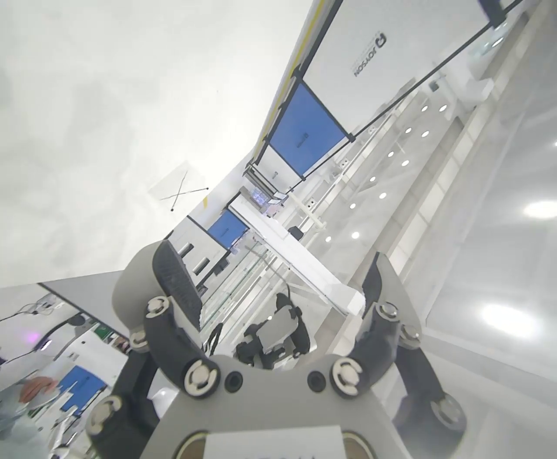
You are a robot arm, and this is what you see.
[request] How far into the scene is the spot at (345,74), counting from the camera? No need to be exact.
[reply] 196 cm
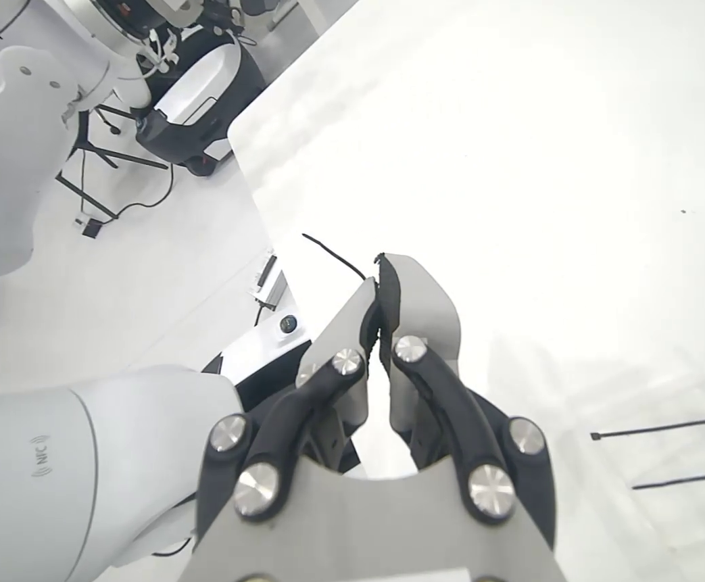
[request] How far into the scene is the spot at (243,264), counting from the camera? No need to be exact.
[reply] 155 cm
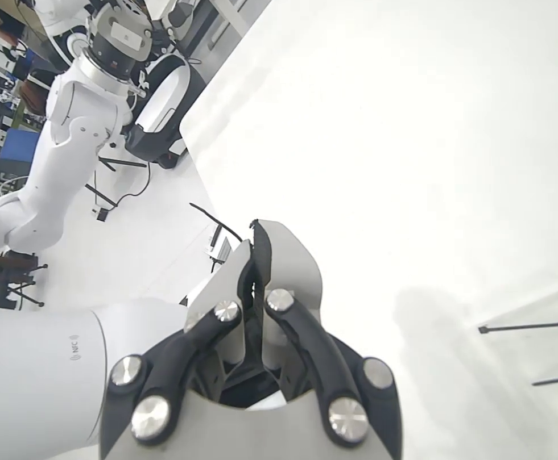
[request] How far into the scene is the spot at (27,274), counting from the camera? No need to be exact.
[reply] 317 cm
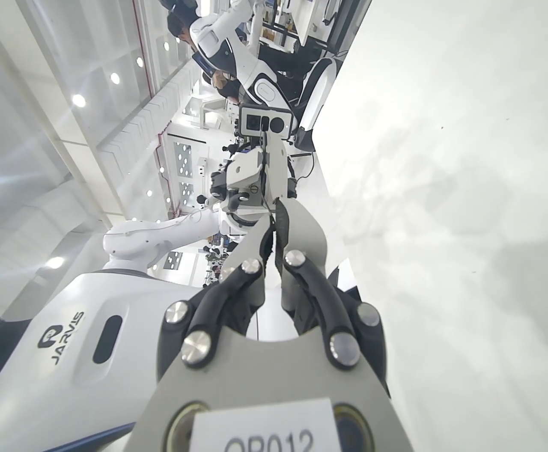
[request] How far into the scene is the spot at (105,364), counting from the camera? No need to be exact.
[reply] 30 cm
